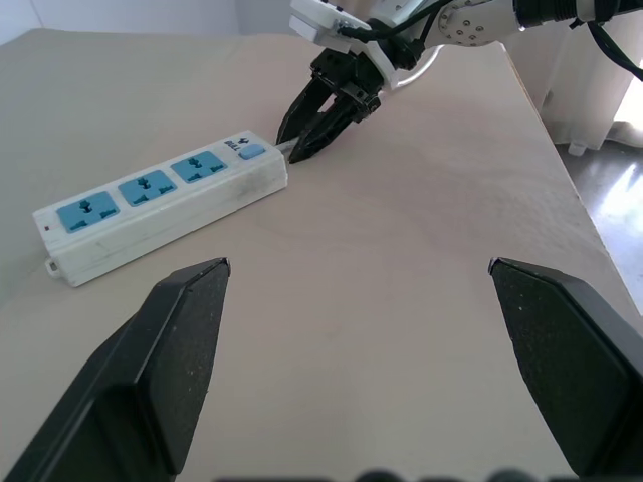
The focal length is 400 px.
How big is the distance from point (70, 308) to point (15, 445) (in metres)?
0.078

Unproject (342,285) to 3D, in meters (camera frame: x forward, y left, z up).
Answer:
(0.244, -0.011, -0.027)

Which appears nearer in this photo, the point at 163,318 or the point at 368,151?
the point at 163,318

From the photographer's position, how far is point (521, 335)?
0.290 ft

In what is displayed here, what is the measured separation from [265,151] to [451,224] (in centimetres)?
15.0

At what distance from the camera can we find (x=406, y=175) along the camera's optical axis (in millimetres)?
332

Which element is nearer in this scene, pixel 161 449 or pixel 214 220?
pixel 161 449

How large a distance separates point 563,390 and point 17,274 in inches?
11.77

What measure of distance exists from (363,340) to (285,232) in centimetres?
10.2

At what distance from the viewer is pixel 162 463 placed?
2.61 inches

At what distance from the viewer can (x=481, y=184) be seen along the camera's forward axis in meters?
0.322

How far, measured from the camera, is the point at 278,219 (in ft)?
0.965

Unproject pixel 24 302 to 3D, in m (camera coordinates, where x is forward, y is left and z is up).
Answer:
(0.234, 0.180, -0.036)

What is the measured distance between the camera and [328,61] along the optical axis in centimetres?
33.4

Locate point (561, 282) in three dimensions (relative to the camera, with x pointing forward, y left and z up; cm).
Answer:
(7.6, -4.6, -0.8)

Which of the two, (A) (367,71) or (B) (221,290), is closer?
(B) (221,290)

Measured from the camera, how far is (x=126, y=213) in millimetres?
251

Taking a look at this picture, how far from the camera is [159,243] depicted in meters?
0.268

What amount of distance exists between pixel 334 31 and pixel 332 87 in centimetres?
4.7

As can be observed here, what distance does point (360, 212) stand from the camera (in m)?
0.297

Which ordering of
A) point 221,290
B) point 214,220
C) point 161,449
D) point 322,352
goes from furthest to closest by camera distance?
point 214,220, point 322,352, point 221,290, point 161,449

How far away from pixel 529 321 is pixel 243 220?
236mm

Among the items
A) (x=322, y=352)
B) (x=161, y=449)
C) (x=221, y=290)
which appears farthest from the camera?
(x=322, y=352)
